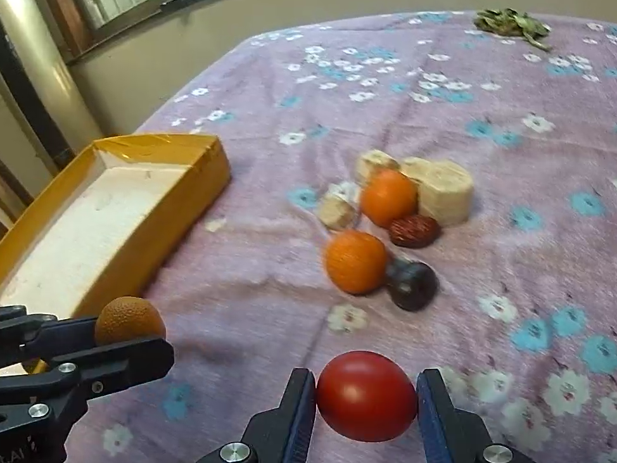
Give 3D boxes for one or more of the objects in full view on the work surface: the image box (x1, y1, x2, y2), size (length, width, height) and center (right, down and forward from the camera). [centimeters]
dark purple fruit: [386, 260, 439, 312]; [2.6, 2.3, 1.6]; [5.4, 3.0, 19.5] cm
orange fruit: [324, 230, 388, 295]; [3.1, 2.9, 2.6]; [2.6, 2.1, 20.9] cm
beige banana piece: [419, 160, 474, 227]; [3.0, 2.9, 3.1]; [8.5, -2.1, 22.4] cm

